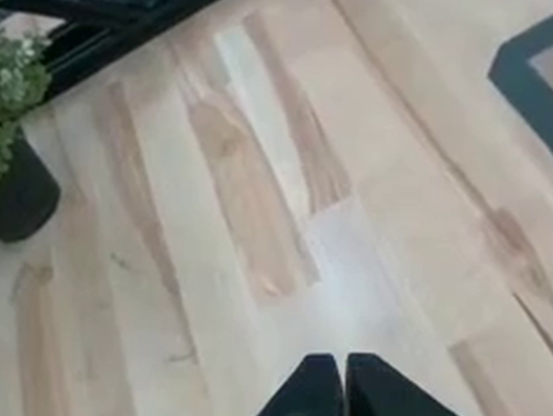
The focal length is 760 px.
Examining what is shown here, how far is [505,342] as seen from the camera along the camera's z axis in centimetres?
37.7

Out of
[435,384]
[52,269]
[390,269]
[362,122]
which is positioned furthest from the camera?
[52,269]

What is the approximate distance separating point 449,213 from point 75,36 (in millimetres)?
421

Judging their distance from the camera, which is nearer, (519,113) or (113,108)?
(519,113)

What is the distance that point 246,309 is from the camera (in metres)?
0.458

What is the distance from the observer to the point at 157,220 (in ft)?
1.771

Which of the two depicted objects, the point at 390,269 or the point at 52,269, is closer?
the point at 390,269

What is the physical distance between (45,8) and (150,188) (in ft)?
0.637

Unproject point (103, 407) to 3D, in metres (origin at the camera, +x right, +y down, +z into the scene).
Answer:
(-0.105, 0.122, 0.457)

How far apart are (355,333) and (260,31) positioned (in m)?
0.303

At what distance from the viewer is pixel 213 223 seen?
515 mm

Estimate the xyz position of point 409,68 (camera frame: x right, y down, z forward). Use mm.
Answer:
(91, -94, 528)

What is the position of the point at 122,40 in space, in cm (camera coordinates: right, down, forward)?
(-13.6, -14.6, 68.3)

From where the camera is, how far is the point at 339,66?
560 millimetres

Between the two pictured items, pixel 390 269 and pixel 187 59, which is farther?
pixel 187 59

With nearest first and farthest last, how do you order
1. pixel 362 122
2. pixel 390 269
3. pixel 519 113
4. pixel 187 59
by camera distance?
pixel 390 269 → pixel 519 113 → pixel 362 122 → pixel 187 59

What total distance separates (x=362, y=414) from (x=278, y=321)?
358mm

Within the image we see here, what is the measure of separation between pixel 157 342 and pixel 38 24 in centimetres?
41.4

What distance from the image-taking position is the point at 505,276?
39.9cm

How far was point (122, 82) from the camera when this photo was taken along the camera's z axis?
666 mm

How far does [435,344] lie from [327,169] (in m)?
0.154

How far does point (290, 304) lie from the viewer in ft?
1.466

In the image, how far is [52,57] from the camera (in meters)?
0.706
